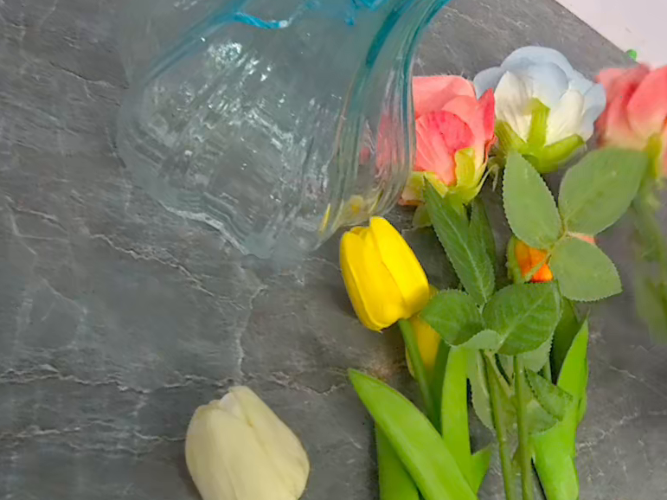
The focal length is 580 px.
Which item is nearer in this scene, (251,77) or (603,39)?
(251,77)

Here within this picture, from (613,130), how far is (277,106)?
17.1cm

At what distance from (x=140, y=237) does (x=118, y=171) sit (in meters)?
0.029

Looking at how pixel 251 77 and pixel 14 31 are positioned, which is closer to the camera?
pixel 251 77

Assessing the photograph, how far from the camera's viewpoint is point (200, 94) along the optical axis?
20.9 cm

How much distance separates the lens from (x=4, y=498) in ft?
0.674

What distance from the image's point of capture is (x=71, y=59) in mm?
284

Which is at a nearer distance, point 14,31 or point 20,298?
point 20,298

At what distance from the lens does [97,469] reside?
0.217 meters

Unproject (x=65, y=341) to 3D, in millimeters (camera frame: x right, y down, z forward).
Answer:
(-88, 31, 232)

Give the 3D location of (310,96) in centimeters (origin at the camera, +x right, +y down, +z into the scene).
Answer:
(-0.5, -4.6, 20.4)

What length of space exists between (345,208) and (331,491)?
10.8 cm

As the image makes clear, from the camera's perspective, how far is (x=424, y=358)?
250mm

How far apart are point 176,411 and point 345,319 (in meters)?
0.081

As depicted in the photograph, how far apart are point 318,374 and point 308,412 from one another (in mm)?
17

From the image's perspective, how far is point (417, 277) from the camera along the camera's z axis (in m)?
0.250

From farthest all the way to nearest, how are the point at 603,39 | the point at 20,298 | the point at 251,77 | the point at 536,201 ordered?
the point at 603,39, the point at 536,201, the point at 20,298, the point at 251,77

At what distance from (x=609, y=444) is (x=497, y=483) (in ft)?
0.294

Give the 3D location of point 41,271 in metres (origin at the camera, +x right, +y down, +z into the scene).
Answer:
(-0.097, 0.009, 0.240)

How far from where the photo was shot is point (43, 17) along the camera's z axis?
28.7cm

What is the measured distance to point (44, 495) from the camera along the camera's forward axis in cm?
20.9

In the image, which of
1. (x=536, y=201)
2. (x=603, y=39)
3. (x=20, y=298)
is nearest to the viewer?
(x=20, y=298)

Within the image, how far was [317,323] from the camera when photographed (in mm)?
272
